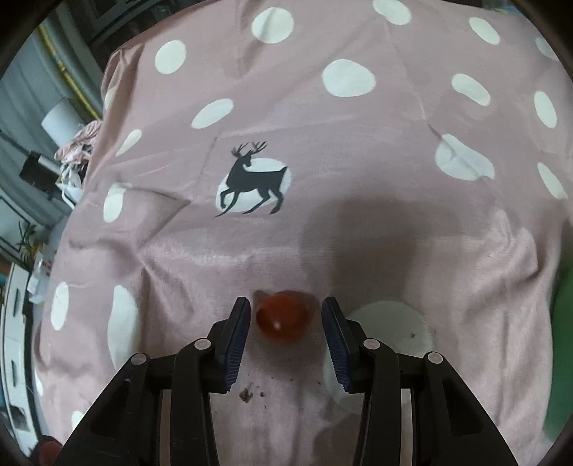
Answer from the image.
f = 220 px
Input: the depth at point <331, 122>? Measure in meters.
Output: Approx. 0.201 meters.
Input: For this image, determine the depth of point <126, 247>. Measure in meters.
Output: Approx. 0.170 meters.
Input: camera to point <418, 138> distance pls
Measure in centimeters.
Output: Approx. 16.8 centimeters.
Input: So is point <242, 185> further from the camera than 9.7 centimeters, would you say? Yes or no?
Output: Yes.
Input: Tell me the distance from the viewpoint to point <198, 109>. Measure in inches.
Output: Approx. 11.2 inches.
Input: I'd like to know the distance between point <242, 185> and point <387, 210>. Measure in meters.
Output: Approx. 0.122 meters.
